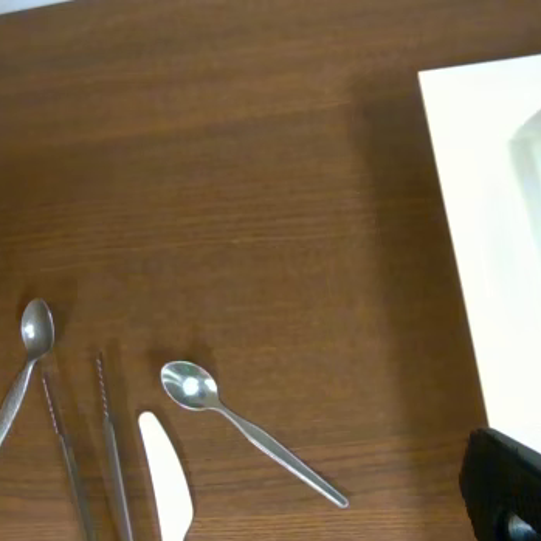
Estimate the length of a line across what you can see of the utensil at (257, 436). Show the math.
Actual span ≈ 14.4 cm
Edge pixels: (163, 366), (348, 504)
Span in the image = √((348 − 163)² + (504 − 366)²) = 231 px
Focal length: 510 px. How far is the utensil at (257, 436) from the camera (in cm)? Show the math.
Depth = focal length × actual span / span in the image = 510 × 14.4 / 231 = 31.8 cm
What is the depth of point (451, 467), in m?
0.30
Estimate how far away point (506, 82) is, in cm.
31.0
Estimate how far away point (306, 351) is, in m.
0.33
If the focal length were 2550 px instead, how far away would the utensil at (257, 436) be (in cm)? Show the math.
Depth = focal length × actual span / span in the image = 2550 × 14.4 / 231 = 159.0 cm
